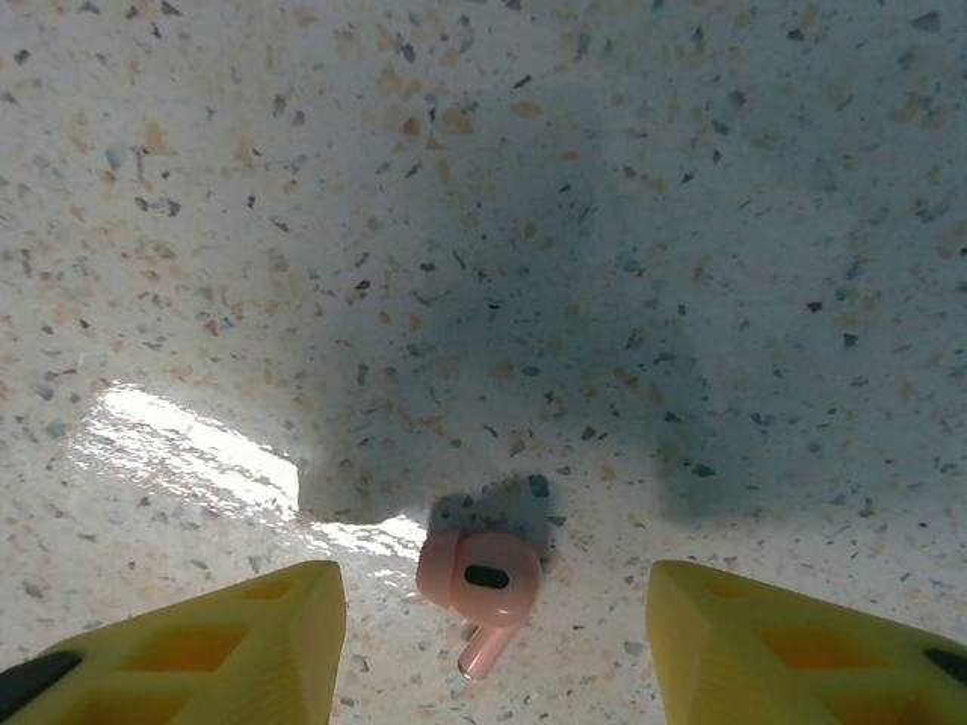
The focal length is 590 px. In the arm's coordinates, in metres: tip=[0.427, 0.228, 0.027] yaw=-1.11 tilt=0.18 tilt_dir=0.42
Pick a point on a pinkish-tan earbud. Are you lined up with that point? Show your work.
Pinkish-tan earbud: at (478, 574)
Where the gripper would land: (494, 585)
Offset right in the picture ~ -0.003 m
Offset up in the picture ~ 0.001 m
Picture right, in the arm's axes = (cos(yaw), sin(yaw)) = (cos(-1.11), sin(-1.11)) = (0.445, -0.896)
Picture up, in the arm's axes = (-sin(yaw), cos(yaw)) = (0.896, 0.445)
Move = offset right * picture right + offset up * picture up = -0.003 * (0.445, -0.896) + 0.001 * (0.896, 0.445) = (0.000, 0.003) m
Goal = tip + move = (0.427, 0.228) + (0.000, 0.003) = (0.427, 0.231) m
Distance to move = sqrt(0.000**2 + 0.003**2) = 0.003 m
Lined up (within 0.02 m)? 0.003 < 0.02, so yes
